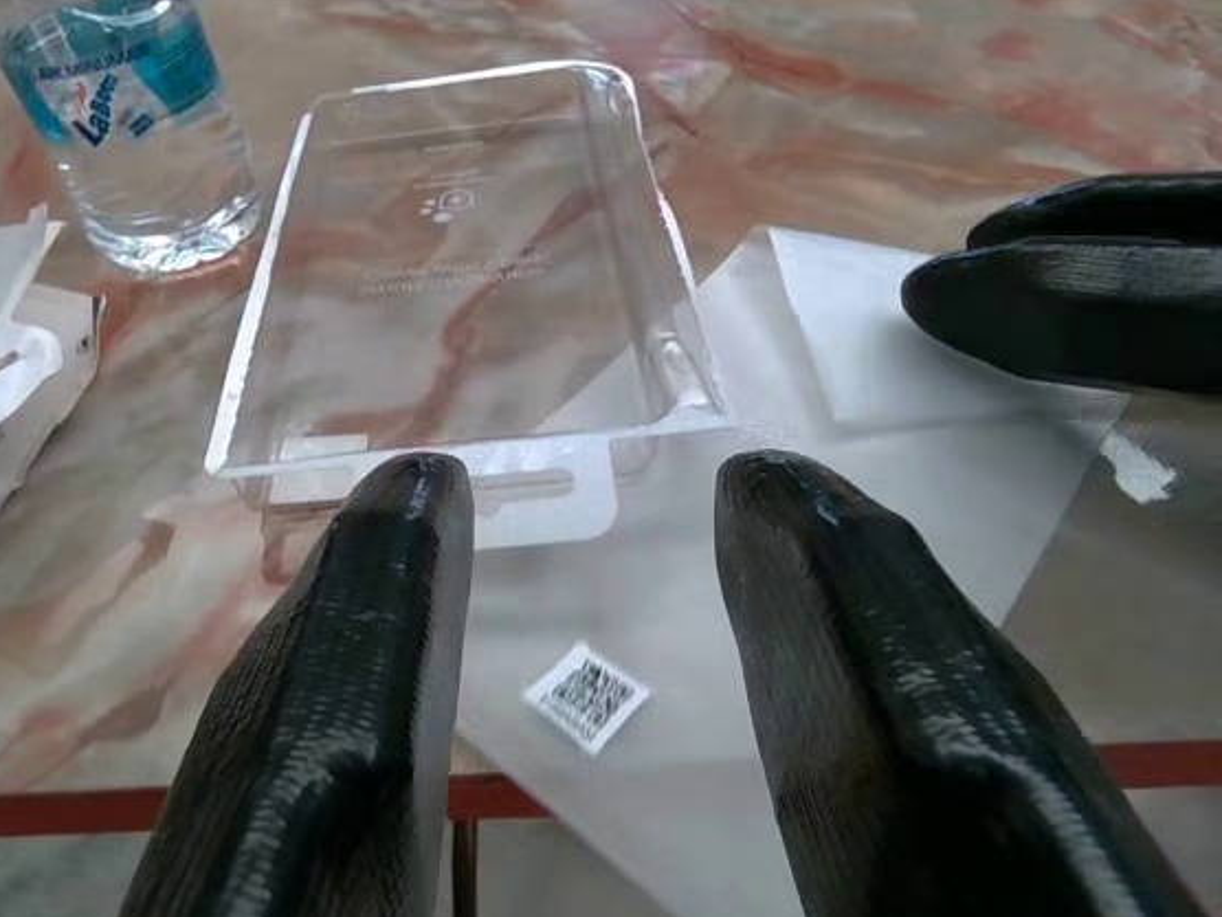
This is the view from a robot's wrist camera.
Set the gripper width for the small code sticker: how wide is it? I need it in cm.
1.5 cm.
